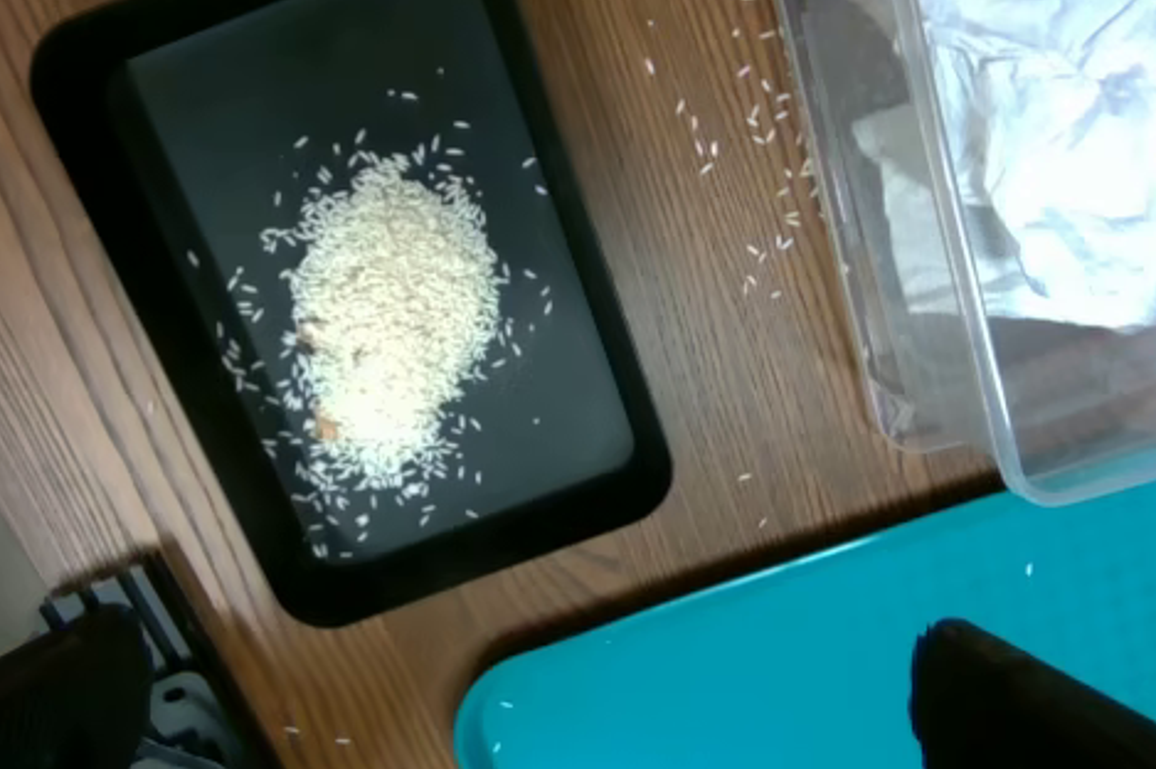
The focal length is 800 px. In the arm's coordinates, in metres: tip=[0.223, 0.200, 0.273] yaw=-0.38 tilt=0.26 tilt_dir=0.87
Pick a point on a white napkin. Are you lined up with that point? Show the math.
White napkin: pixel (1100, 183)
Spot straight below the gripper: (484, 310)
Offset right in the image ≈ 0.252 m
Offset up in the image ≈ 0.061 m
Image right, in the arm's axes = (cos(yaw), sin(yaw)) = (cos(-0.38), sin(-0.38)) = (0.929, -0.371)
Image up, in the arm's axes = (-sin(yaw), cos(yaw)) = (0.371, 0.929)
Move = offset right * image right + offset up * image up = 0.252 * (0.929, -0.371) + 0.061 * (0.371, 0.929) = (0.257, -0.037) m
New position = tip + move = (0.223, 0.200) + (0.257, -0.037) = (0.480, 0.163) m
Length of the move = sqrt(0.257^2 + (-0.037)^2) = 0.260 m
Lined up (within 0.02 m)? 0.260 >= 0.02, so no
